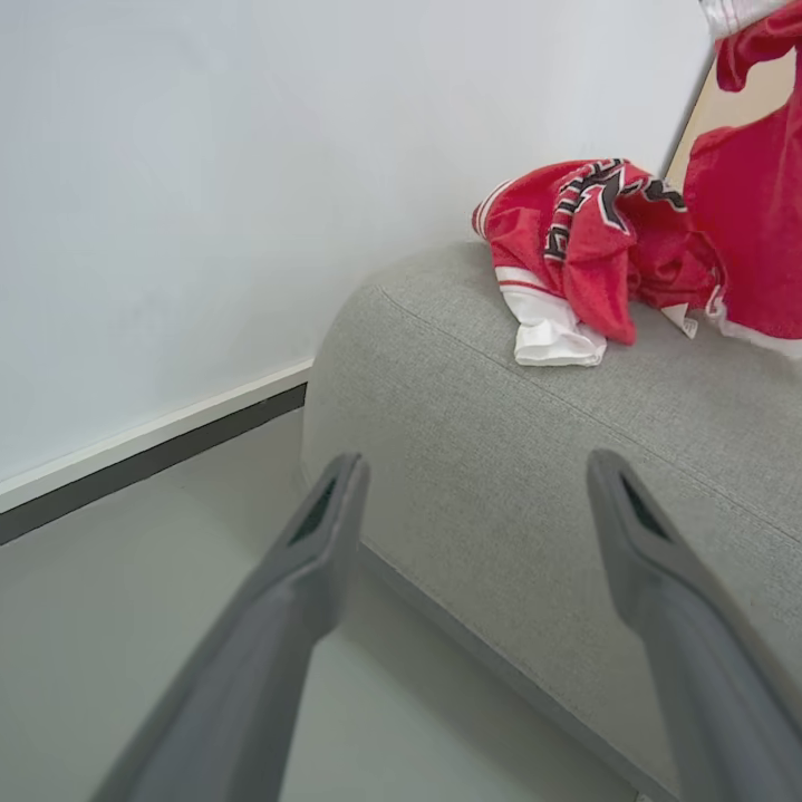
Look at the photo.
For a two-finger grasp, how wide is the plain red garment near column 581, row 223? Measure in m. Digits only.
0.124
